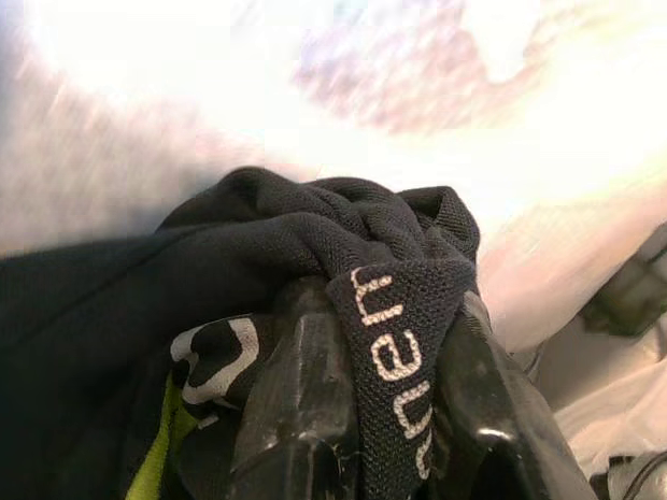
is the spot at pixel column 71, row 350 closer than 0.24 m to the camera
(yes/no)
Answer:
yes
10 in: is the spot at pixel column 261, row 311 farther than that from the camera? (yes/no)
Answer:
no
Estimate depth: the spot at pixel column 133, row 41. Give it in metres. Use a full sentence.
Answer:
The camera sees the spot at pixel column 133, row 41 at a depth of 0.134 m.
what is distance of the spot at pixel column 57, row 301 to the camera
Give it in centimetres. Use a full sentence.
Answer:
The depth of the spot at pixel column 57, row 301 is 11.1 cm.
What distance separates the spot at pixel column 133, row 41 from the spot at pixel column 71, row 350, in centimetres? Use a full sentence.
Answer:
As the crow flies, the spot at pixel column 133, row 41 to the spot at pixel column 71, row 350 is 9.2 cm.
